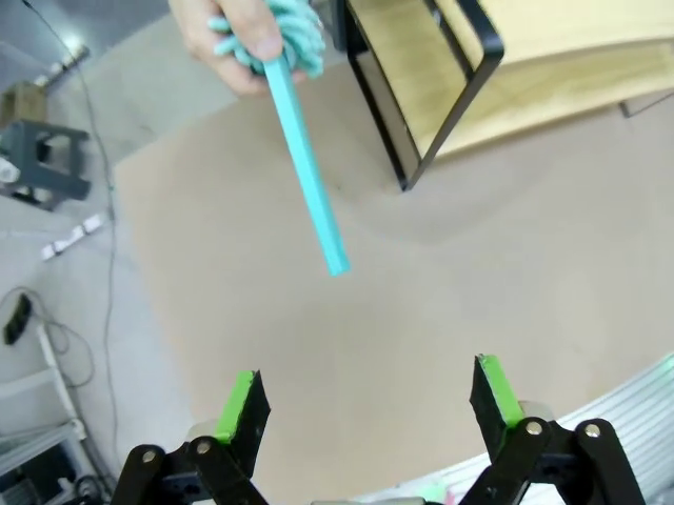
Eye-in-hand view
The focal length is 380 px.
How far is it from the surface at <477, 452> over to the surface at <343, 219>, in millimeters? It's about 388 mm.
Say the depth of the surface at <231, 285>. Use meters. Depth: 0.508 m.
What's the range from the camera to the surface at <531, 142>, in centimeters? Estimated at 47.7 cm.
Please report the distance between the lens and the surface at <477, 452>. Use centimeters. 48.5 cm.
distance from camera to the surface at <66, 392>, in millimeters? I'd estimate 1440 mm.
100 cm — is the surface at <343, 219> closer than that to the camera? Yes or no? yes
